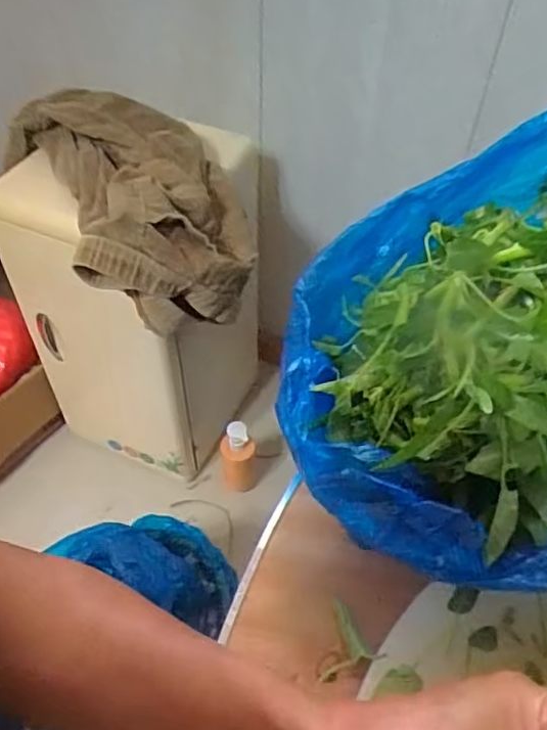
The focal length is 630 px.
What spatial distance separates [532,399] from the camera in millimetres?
360

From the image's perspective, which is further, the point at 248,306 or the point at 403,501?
the point at 248,306

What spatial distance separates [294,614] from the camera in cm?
40.9

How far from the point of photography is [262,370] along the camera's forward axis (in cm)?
144.9

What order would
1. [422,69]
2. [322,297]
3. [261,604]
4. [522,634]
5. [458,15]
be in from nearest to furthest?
[522,634], [261,604], [322,297], [458,15], [422,69]

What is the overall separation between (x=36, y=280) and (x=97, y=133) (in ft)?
0.762

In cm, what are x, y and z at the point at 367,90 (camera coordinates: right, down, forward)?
(14.9, -43.5, 101.6)

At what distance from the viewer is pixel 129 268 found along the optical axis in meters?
0.751

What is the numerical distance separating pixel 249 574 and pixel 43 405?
0.908 metres

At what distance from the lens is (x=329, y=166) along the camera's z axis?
1271 mm

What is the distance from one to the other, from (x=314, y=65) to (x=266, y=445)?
70.9 centimetres

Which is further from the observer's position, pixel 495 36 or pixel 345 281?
pixel 495 36

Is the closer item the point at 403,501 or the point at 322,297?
the point at 403,501

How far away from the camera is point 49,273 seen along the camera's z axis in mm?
915

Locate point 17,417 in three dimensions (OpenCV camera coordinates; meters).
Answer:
(-0.489, 0.101, 1.200)

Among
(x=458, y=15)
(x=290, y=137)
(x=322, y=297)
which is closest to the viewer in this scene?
(x=322, y=297)

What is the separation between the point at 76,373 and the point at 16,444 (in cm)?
22.5

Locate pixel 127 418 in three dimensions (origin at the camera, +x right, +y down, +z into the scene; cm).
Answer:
(-26.5, 9.7, 114.1)

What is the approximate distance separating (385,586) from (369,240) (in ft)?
0.813

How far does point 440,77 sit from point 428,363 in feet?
2.257

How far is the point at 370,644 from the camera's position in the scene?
1.244 ft

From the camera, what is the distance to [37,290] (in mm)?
965

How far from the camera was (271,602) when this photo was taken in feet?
1.364
